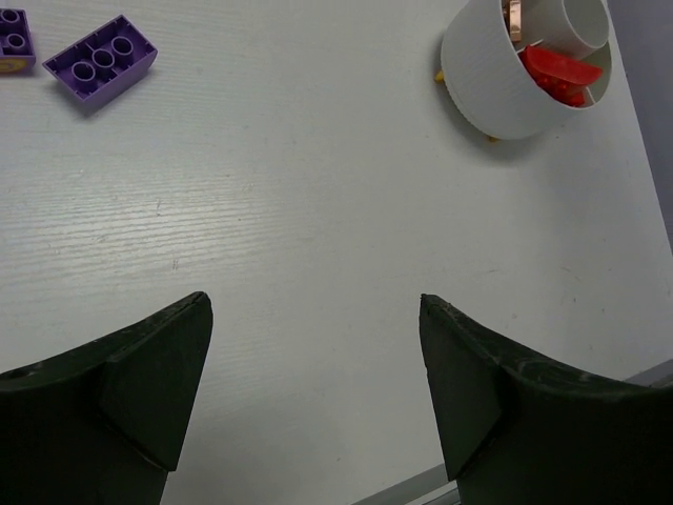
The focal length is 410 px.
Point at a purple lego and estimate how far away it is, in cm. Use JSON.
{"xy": [99, 67], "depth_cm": 26.6}
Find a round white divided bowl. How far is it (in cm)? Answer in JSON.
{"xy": [494, 92], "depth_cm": 36.4}
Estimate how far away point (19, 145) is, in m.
0.258
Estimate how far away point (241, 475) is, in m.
0.286
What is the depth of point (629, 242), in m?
0.527
